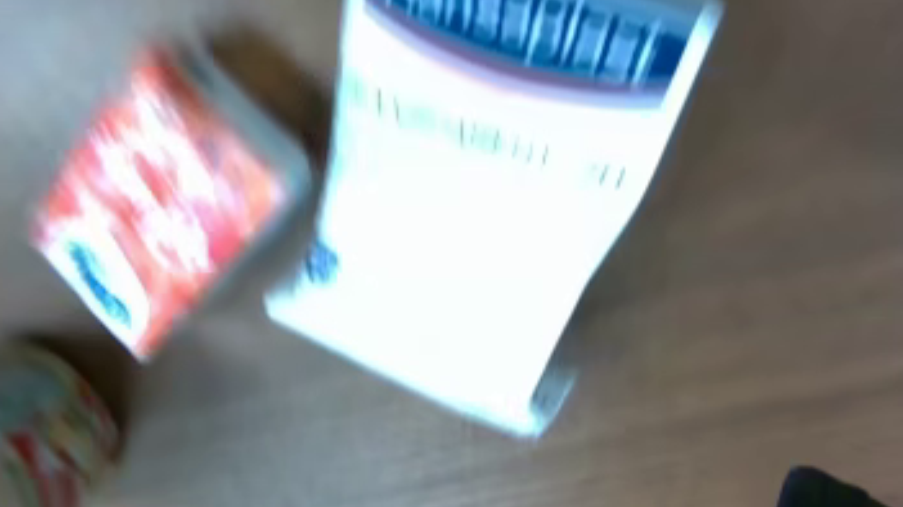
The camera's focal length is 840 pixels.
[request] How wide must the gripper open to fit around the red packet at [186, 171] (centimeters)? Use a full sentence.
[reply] The red packet at [186, 171] is roughly 7.2 centimeters across.
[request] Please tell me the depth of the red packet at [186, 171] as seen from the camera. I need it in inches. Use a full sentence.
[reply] Along the camera's viewing axis, the red packet at [186, 171] is 8.4 inches out.
